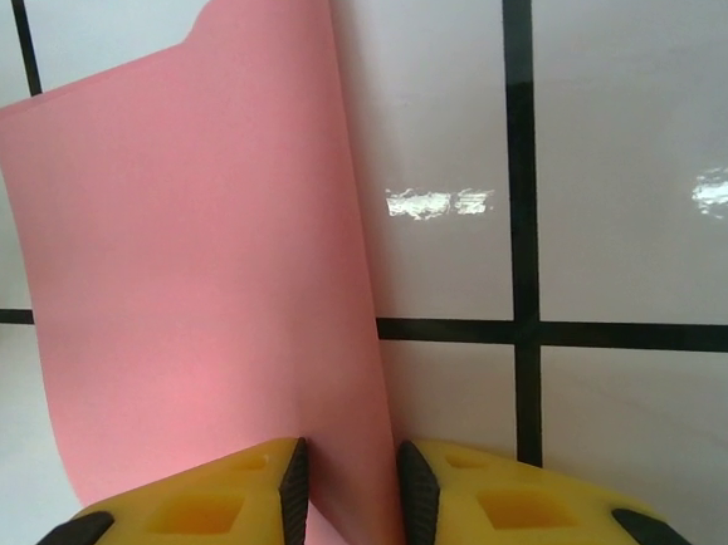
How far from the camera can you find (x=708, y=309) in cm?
6.9

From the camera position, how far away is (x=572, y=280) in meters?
0.074

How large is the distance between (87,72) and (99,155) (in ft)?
0.054

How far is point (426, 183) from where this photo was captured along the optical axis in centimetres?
7.9

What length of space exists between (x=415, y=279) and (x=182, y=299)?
50 mm

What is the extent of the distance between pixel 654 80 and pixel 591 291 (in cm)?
2.9

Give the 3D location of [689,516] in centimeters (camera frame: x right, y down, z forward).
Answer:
(4.9, 3.7, 7.5)

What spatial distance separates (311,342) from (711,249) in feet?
0.205

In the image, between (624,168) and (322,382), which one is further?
(322,382)

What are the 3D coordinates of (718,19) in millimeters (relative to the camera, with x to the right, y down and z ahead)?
(44, -31, 62)

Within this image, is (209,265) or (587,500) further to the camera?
(209,265)

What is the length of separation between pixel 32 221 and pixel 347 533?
0.325 feet

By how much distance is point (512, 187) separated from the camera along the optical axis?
0.245 feet

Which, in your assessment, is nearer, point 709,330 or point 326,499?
point 709,330

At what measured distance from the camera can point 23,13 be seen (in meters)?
0.102

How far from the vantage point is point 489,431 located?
8.4 centimetres

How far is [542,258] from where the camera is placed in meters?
0.075

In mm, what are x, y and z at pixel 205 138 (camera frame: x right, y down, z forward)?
(-29, -25, 91)

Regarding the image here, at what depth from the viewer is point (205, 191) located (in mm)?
94

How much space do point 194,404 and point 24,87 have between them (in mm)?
79

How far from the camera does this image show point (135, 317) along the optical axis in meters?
0.108
